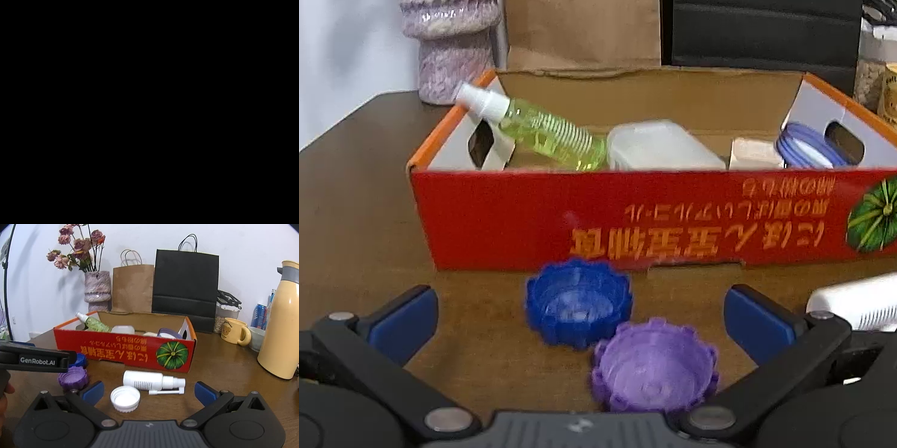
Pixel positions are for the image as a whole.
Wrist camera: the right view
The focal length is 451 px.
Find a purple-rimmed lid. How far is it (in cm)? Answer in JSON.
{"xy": [810, 150], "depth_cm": 31.9}
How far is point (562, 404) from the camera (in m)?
0.183
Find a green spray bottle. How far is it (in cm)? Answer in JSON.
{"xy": [546, 131], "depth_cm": 33.9}
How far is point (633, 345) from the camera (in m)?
0.191
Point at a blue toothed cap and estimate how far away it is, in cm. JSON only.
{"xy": [578, 308], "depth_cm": 21.9}
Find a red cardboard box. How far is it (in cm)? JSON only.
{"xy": [670, 217], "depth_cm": 24.4}
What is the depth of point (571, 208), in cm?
24.2
